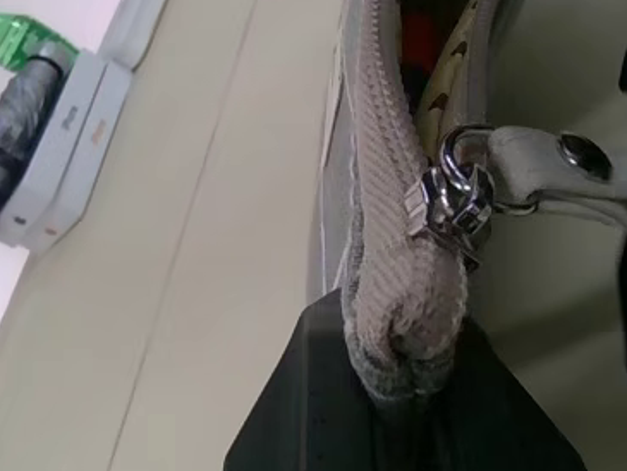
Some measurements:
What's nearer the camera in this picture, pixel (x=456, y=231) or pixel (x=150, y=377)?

Pixel (x=456, y=231)

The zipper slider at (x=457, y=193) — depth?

Approx. 6.6cm

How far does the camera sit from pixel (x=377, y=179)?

Approx. 7.4cm

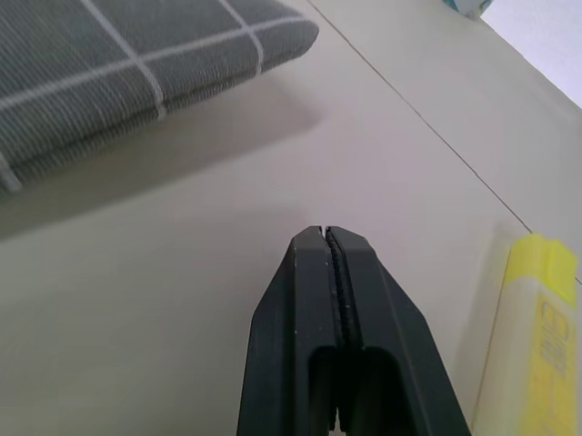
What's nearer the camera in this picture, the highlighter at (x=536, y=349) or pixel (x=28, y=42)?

Pixel (x=28, y=42)

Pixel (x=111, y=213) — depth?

Approx. 10.1cm

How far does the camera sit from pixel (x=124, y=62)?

Approx. 9.6cm

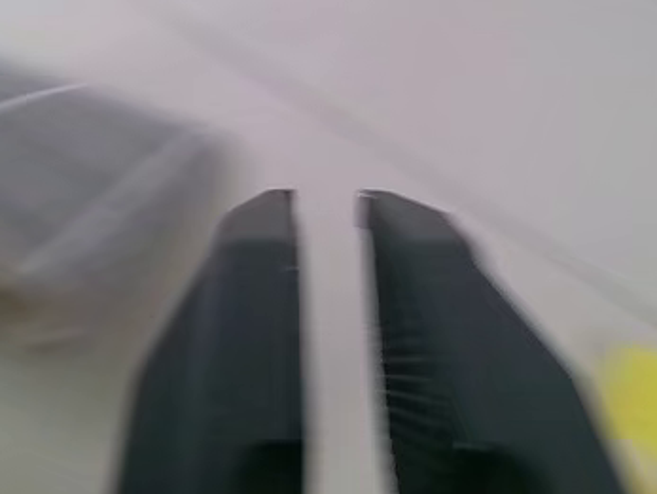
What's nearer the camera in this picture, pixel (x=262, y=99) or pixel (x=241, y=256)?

Pixel (x=241, y=256)

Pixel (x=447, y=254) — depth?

Approx. 8.0cm

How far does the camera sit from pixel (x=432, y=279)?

Approx. 7.5cm

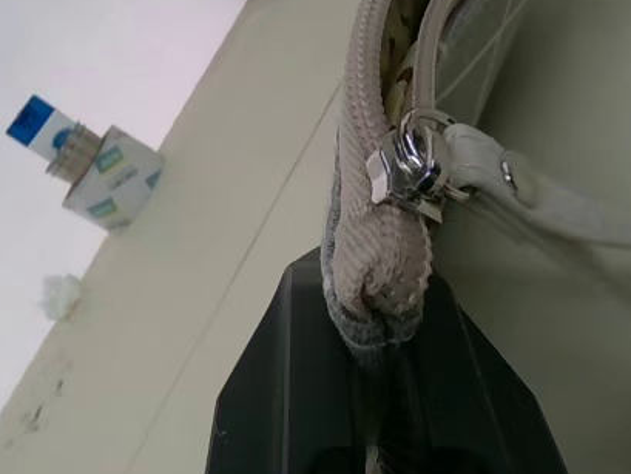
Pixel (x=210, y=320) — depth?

Approx. 29.3cm

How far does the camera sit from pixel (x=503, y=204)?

Approx. 7.2cm

